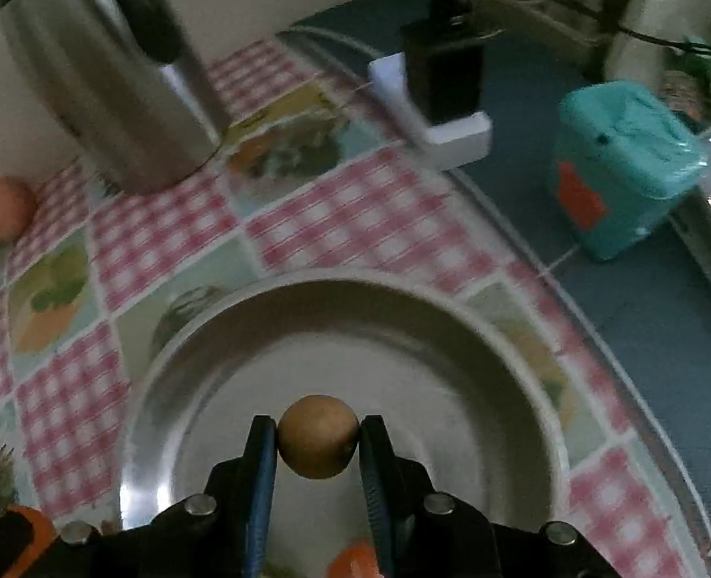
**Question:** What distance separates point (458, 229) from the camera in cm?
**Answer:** Depth: 25.2 centimeters.

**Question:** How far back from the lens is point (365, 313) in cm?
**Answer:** That's 22.0 centimeters.

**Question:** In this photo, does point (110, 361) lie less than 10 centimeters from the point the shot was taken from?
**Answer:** nope

